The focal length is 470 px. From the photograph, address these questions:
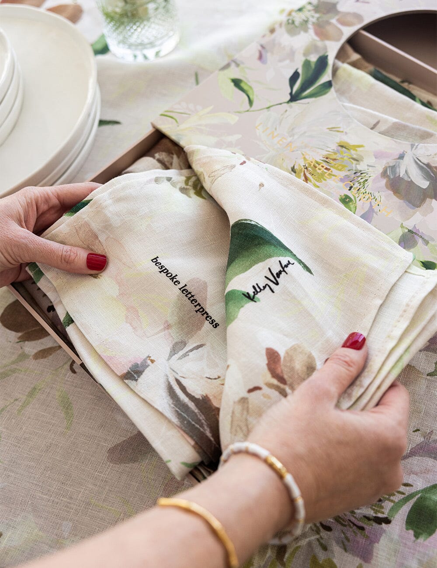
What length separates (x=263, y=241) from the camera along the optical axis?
1.45ft

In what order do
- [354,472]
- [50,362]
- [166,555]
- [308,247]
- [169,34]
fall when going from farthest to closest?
[169,34], [50,362], [308,247], [354,472], [166,555]

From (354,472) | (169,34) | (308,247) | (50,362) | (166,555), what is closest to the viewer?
(166,555)

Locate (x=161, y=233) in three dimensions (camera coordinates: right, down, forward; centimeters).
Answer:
(-6, -5, 48)

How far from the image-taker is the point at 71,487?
468 mm

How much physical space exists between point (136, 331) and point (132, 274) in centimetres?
6

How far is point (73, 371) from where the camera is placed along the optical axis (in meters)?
0.54

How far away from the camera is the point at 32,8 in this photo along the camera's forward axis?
2.35 ft

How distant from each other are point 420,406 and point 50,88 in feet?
2.03

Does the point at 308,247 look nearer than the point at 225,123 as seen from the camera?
Yes

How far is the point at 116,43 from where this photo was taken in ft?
2.48

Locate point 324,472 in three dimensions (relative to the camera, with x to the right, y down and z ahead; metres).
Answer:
(0.08, 0.14, 0.35)

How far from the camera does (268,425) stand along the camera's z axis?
360mm

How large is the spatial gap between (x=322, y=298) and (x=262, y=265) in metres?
0.06

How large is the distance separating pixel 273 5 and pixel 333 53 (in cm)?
25

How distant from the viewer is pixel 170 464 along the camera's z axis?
1.28 ft

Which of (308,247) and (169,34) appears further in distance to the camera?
(169,34)

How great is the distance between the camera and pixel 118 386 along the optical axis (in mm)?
429

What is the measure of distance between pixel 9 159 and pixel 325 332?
46cm

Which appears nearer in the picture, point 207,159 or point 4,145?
point 207,159

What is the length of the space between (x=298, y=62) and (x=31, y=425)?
1.81ft

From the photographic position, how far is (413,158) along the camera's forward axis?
52cm

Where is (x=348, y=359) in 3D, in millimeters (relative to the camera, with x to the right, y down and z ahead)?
(106, 62, 388)
